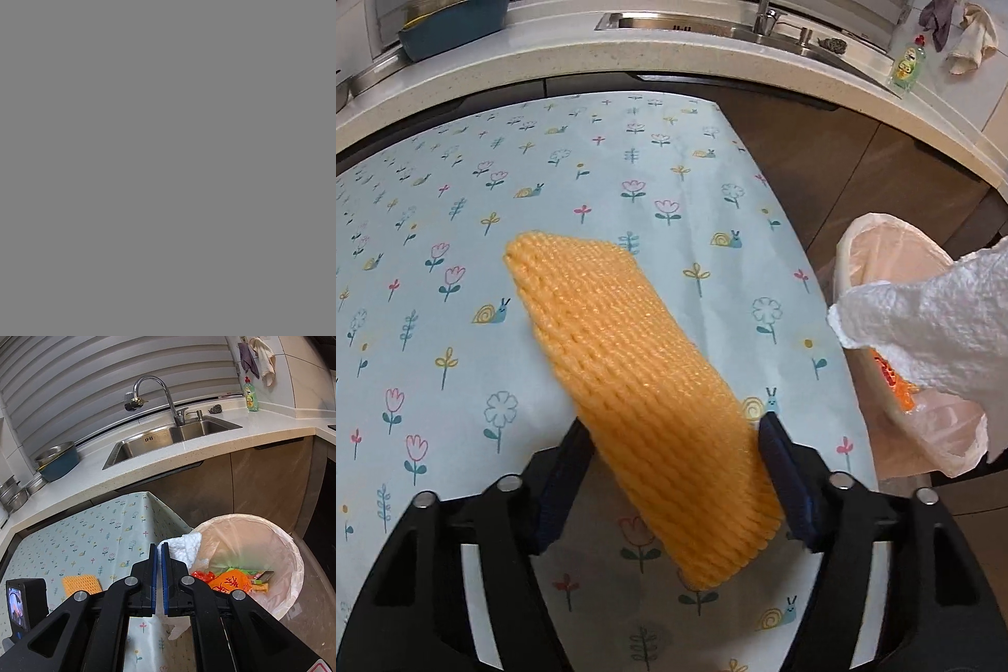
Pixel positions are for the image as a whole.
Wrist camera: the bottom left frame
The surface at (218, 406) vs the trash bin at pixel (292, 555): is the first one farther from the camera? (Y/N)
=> Y.
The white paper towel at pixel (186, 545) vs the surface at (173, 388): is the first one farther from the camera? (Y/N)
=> N.
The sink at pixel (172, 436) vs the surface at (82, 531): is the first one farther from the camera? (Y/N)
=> Y.
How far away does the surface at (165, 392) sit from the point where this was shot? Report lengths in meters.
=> Its depth is about 0.718 meters.
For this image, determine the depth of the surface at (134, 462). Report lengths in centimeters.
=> Roughly 52.4 centimeters from the viewpoint.
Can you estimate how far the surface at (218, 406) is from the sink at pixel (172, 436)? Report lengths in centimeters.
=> About 35.5 centimeters.
